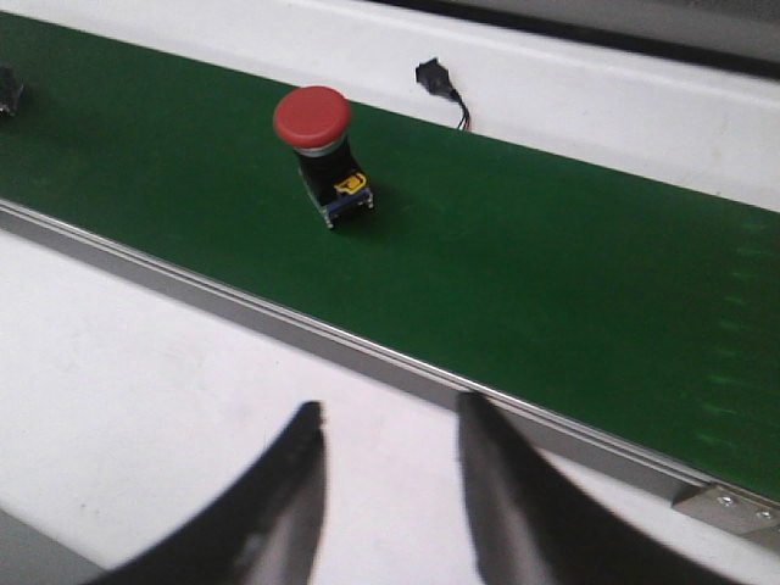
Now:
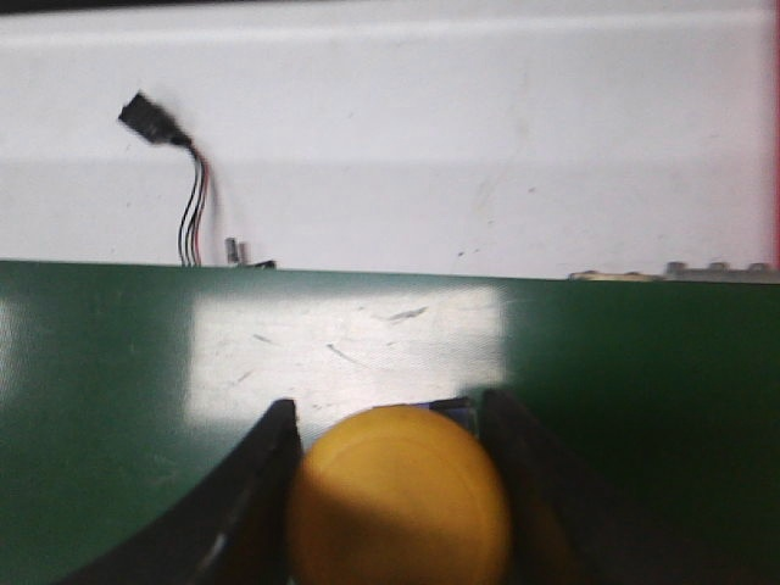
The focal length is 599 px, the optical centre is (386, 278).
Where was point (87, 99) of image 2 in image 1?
[388, 56]
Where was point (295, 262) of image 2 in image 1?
hidden
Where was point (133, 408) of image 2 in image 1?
[423, 207]
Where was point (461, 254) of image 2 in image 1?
hidden
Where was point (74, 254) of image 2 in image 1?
hidden
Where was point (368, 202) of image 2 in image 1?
hidden
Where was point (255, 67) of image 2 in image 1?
[519, 68]
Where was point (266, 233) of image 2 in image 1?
hidden
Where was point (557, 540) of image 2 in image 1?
on the gripper
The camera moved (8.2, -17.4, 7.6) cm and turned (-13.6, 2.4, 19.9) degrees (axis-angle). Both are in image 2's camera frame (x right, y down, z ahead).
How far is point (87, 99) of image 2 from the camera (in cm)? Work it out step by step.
Match in image 1: (388, 56)
Lens distortion: small
Without the rotation = (388, 56) rotated by (13.6, -2.4, -19.9) degrees = (250, -104)
Shift in y = -104 − 99 = -203 px
Pixels from centre = -104 − 278 = -382 px
Depth = (focal length × move down − pixels from centre × move ahead) ÷ shift = (599 × (-17.4) − (-382) × 7.6) ÷ (-203) = (-10422.6 − (-2903.2)) ÷ (-203) = -7519.4 ÷ (-203) = 37.0 cm
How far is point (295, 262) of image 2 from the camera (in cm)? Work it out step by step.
Match in image 1: hidden, so can't triangulate
Estimated depth ≈ 32.1 cm
